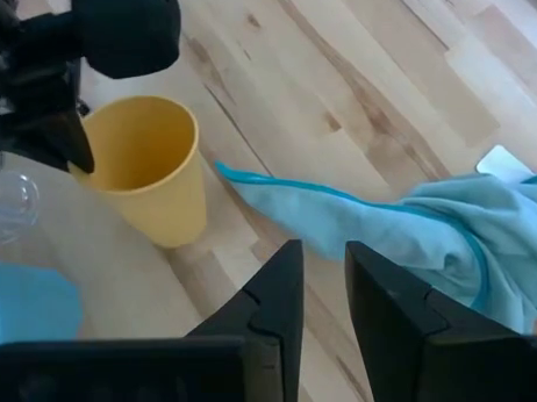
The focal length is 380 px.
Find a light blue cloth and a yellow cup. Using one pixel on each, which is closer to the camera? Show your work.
Light blue cloth: pixel (491, 237), depth ≈ 32.5 cm
Yellow cup: pixel (142, 129), depth ≈ 27.4 cm
Comparison: 27.4 < 32.5
Answer: yellow cup
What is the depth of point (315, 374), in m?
0.342
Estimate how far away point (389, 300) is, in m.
0.075
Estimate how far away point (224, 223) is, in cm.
37.1
